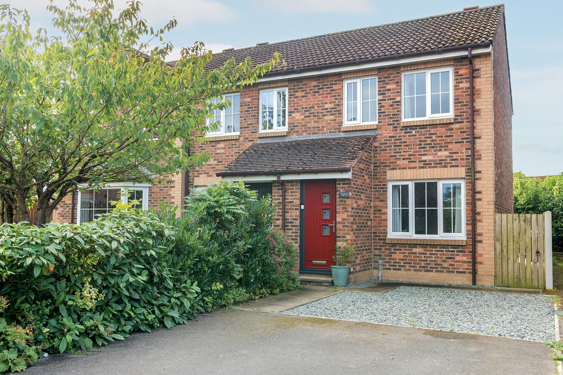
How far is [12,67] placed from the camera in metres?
6.55

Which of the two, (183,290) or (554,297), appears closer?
(183,290)

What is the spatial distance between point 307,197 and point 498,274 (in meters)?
4.96

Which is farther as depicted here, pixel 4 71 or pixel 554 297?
pixel 554 297

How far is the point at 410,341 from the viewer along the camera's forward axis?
662cm

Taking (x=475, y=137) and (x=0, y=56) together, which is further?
(x=475, y=137)

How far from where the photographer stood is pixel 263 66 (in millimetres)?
9325

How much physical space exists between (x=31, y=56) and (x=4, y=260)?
3.88 m

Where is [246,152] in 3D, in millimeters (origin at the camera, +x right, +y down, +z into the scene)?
(-1040, -1045, 14634)

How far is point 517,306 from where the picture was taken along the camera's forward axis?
925 centimetres

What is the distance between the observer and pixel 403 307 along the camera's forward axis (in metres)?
9.15

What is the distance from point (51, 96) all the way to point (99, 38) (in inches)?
49.0

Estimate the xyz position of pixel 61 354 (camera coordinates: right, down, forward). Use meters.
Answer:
(-2.62, 1.99, 5.89)

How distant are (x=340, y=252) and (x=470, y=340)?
5452 mm

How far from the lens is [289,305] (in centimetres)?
918

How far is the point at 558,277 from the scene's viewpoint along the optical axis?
13885 millimetres

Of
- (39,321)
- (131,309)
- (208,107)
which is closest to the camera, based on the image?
(39,321)

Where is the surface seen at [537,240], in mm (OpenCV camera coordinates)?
(5935, 1225, 11512)

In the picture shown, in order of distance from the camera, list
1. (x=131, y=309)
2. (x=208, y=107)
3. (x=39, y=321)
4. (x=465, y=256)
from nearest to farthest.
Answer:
(x=39, y=321), (x=131, y=309), (x=208, y=107), (x=465, y=256)

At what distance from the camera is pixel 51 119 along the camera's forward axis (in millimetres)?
7115

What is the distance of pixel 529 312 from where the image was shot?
8.74 meters

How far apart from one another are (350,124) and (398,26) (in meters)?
4.35

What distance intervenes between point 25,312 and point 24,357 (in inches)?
20.8
